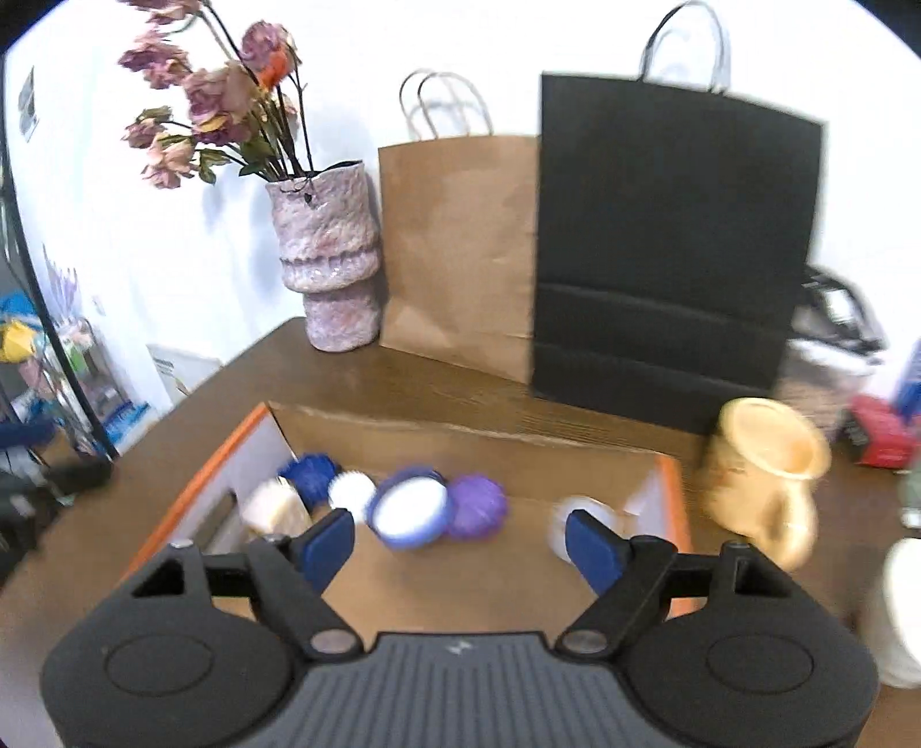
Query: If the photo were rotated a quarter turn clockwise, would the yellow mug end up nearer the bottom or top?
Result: bottom
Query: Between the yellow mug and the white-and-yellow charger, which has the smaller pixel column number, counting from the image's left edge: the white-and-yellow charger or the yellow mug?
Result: the white-and-yellow charger
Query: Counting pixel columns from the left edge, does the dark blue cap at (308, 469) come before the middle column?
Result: yes
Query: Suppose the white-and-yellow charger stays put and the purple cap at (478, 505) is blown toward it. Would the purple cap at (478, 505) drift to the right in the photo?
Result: no
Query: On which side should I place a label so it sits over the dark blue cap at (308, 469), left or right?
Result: left
